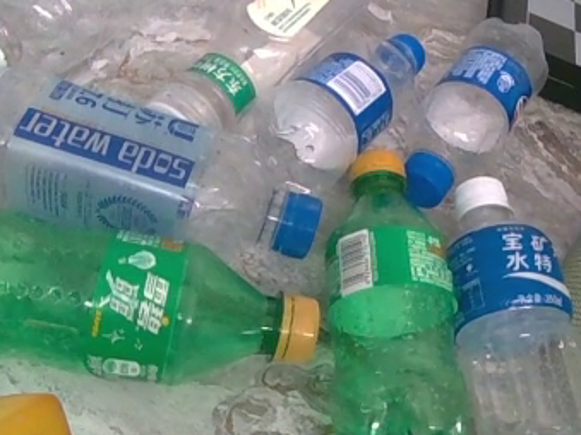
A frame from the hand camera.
Taking horizontal pixel position as a number rising toward the right, does the blue cap at <431, 177> score higher than the green bottle at <134, 305>? Answer: Yes
Which gripper side, left or right, should face the green bottle at <134, 305> for a sideways push, as the camera sees it? Answer: Left
A scan reads the image's pixels row by row starting from the top. Which does it reach first, the blue cap at <431, 177> or the green bottle at <134, 305>? Answer: The blue cap
Compared with the green bottle at <134, 305>, does the blue cap at <431, 177> have more room between it and the photo's top edge? Answer: No
If a photographer sorted just the green bottle at <134, 305> and the blue cap at <431, 177> into near and far layers, would the green bottle at <134, 305> go in the background or the foreground? Answer: The foreground
